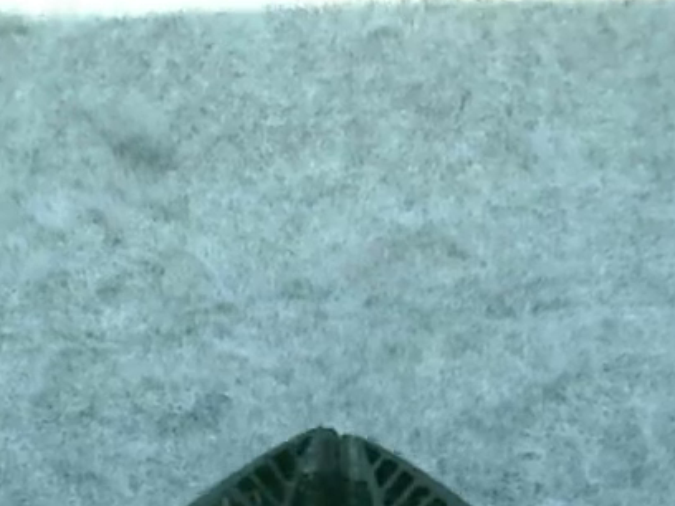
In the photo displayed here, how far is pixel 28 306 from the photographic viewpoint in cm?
17.9

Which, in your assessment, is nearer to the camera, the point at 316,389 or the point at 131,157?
the point at 316,389

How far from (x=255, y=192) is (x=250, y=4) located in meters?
0.06

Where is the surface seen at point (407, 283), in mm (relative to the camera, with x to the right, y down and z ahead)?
(17, 7, 175)

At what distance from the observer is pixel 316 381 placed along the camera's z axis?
0.17 m

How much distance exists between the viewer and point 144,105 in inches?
7.89

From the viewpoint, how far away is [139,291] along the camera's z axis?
17.9 cm

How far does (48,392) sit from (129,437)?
0.02 meters

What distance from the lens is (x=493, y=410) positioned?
0.16 metres

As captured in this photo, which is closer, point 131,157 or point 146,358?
point 146,358

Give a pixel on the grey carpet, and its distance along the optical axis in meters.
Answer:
(500, 242), 0.179 meters

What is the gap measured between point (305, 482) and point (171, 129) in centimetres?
11.3

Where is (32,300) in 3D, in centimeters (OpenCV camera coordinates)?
(-7.1, 1.1, 18.0)

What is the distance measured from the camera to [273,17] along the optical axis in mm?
210

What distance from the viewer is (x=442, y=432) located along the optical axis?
0.16 metres

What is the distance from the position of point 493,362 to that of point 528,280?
2.3 centimetres

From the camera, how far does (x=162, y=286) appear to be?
179 millimetres
